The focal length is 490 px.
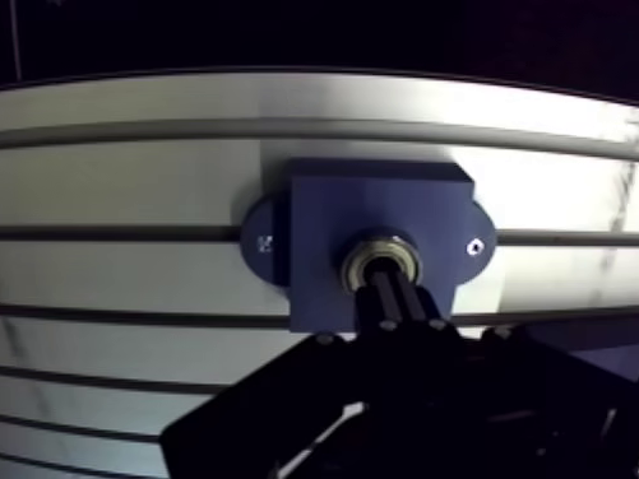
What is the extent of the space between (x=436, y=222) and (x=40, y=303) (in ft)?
0.690

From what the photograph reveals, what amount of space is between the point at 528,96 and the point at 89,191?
8.10 inches

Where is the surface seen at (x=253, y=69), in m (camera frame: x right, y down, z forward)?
(-0.027, -0.071, 0.194)

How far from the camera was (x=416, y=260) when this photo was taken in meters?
0.199

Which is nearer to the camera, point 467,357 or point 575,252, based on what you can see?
point 467,357

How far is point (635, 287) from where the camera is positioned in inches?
9.88

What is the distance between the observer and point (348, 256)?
0.651 feet

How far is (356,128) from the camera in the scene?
0.683ft

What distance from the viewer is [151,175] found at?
8.23 inches

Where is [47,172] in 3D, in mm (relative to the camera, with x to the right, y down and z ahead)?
(-128, -32, 205)

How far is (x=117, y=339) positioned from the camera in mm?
250

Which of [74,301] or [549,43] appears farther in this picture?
[74,301]

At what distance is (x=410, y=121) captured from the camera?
20.3 centimetres

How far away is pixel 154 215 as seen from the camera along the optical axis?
0.714 feet

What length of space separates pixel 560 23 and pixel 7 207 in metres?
0.281

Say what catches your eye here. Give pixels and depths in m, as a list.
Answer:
- blue block housing (327,210): 0.194 m
- round silver bearing (367,251): 0.194 m
- grey slotted worktop (84,178): 0.207 m

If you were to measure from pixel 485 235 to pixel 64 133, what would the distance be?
0.202 meters

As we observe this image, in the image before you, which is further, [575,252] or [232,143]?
[575,252]
